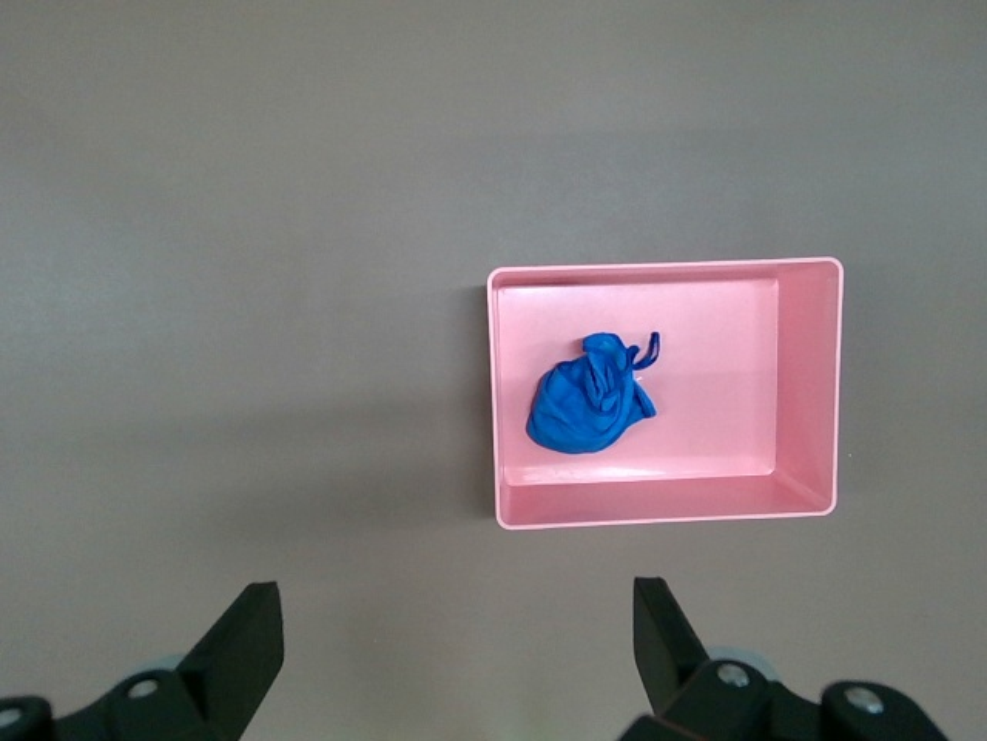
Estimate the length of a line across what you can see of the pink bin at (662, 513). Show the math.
Physical size ≈ 33.4 cm
Opposite edges: (493, 399), (838, 388)
Size in the image = sqrt((838 - 493)^2 + (399 - 388)^2) = 345 px
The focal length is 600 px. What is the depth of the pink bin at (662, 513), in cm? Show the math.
Distance = focal length * physical size / size in the image = 600 * 33.4 / 345 = 58.1 cm
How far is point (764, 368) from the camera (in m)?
0.64
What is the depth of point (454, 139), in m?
0.61
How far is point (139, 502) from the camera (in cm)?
64.9
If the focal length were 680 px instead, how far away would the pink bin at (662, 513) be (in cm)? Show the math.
Distance = focal length * physical size / size in the image = 680 * 33.4 / 345 = 65.8 cm
